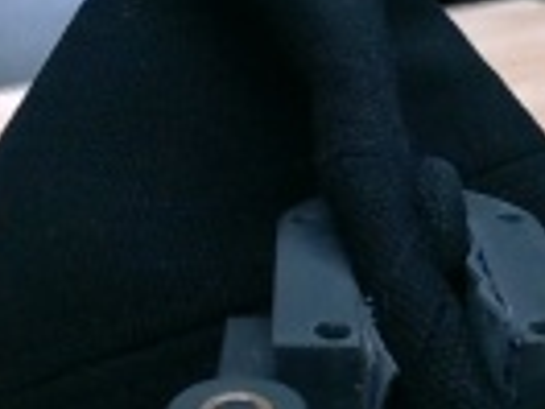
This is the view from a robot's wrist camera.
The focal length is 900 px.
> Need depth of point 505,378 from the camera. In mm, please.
82 millimetres
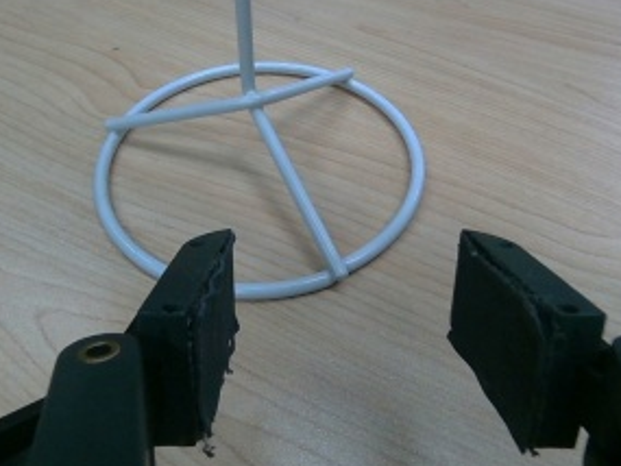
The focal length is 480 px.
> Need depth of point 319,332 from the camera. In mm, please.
155 millimetres
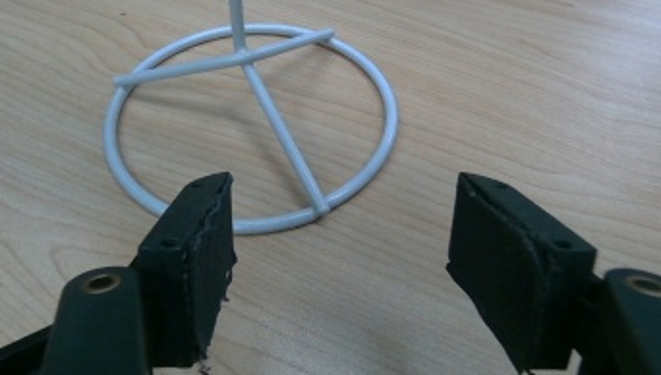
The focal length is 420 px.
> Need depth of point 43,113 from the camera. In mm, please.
192 millimetres
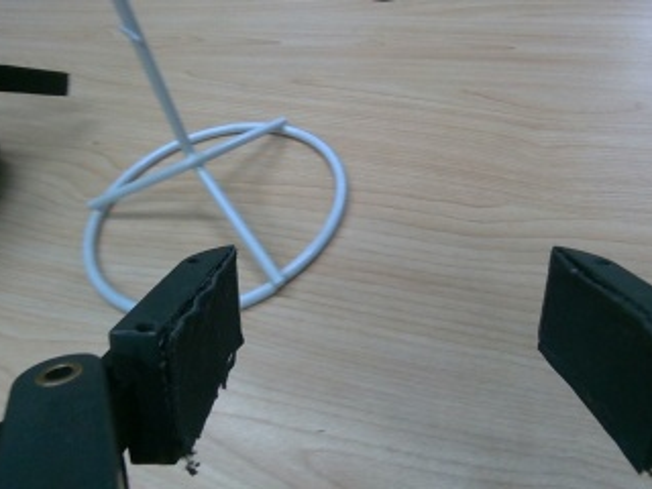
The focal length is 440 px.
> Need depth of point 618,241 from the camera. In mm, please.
179 millimetres
